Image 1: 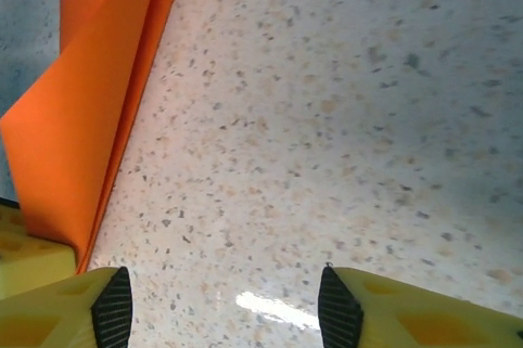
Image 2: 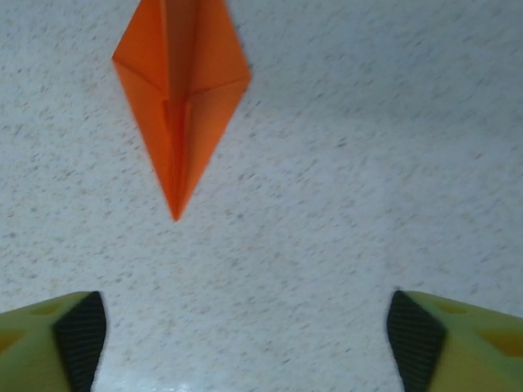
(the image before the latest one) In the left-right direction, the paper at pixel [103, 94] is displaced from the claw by 1.8 inches left.
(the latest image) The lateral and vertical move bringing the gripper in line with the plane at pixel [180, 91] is 2.0 inches left and 0.3 inches up.
